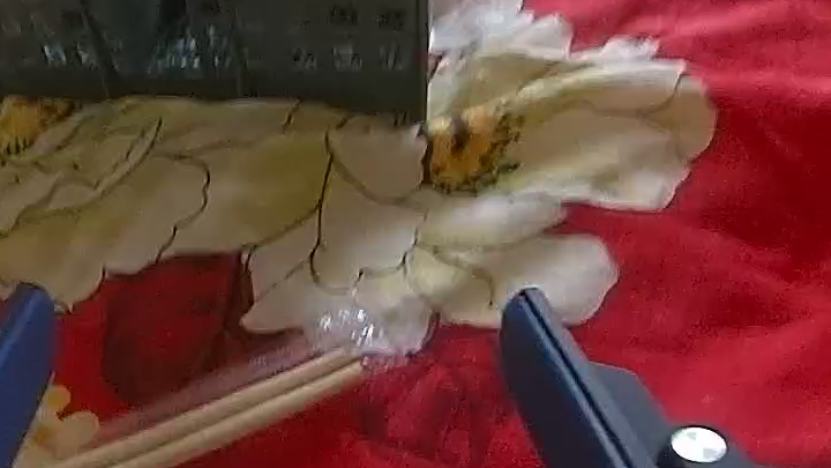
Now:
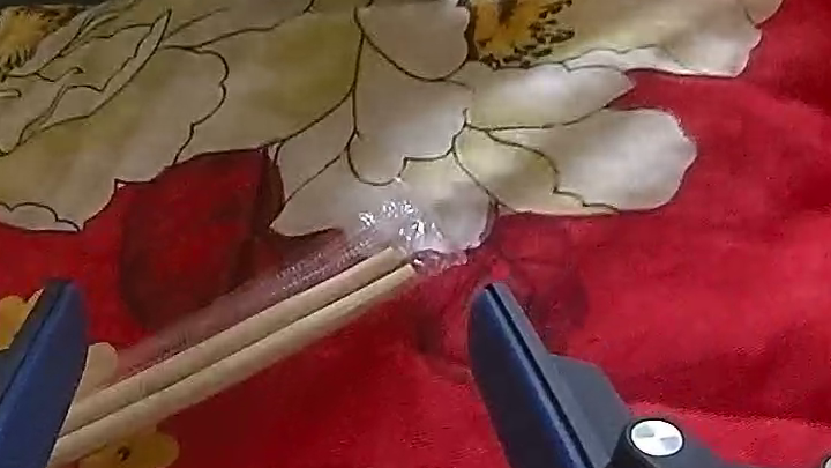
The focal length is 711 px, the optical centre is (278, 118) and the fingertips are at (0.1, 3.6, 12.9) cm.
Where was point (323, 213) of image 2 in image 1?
[287, 314]
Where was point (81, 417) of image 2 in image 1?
out of view
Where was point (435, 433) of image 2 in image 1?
out of view
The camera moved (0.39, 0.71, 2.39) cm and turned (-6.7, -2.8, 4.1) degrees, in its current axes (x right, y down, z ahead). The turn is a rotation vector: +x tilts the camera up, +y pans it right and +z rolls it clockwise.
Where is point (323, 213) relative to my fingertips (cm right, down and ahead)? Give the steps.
Same point in image 1: (287, 314)
Lens distortion: too large to triangulate
Estimated depth ≈ 15.9 cm
Right of the camera = (x - centre x) * depth / focal length = (323 - 278) * 15.9 / 711 = 1.0 cm
Down from the camera = (y - centre y) * depth / focal length = (213 - 118) * 15.9 / 711 = 2.1 cm
Offset = (right, down, depth) - fingertips = (1.0, 2.1, 15.9) - (0.1, 3.6, 12.9) = (0.9, -1.5, 3.0) cm
If I closed now, would that point be between the fingertips? no
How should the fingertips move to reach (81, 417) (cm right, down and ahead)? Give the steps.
Same point in image 1: out of view, so can't triangulate
Estimated depth ≈ 13.8 cm
Right of the camera ≈ -4.2 cm
Down from the camera ≈ 6.4 cm
Offset = (right, down, depth) - fingertips = (-4.2, 6.4, 13.8) - (0.1, 3.6, 12.9) = (-4.3, 2.8, 0.9) cm
If I closed now, would that point be between the fingertips? no
